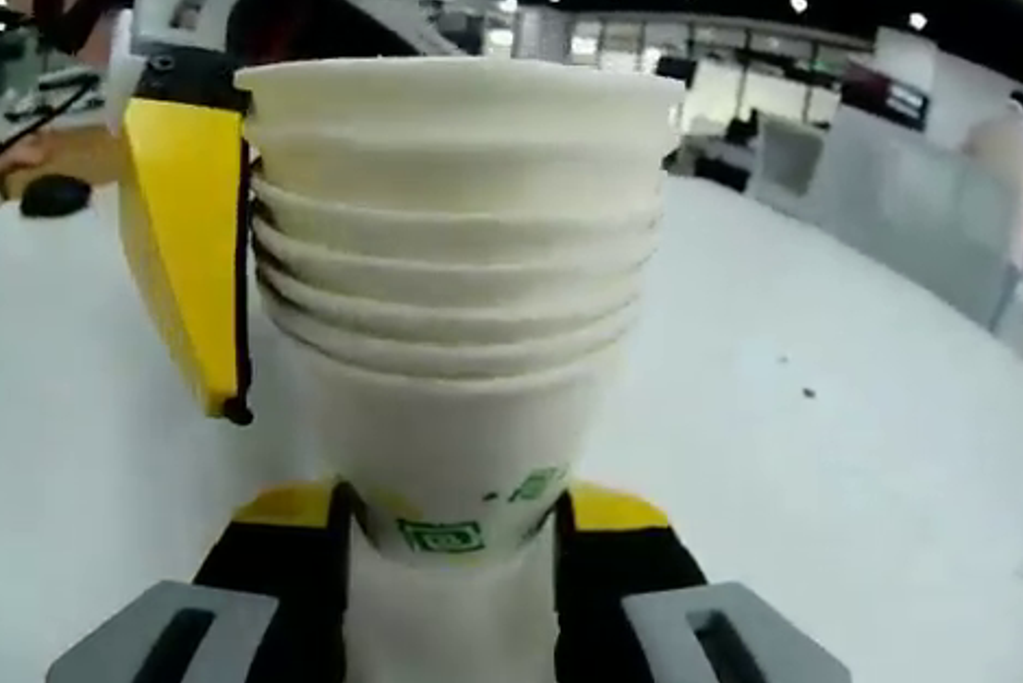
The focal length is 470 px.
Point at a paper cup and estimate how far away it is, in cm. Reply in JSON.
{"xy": [550, 284], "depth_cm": 6.4}
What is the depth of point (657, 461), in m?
0.158
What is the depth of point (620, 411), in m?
0.186
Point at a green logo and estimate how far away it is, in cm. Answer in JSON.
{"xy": [439, 537], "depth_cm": 9.1}
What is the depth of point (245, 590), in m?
0.062
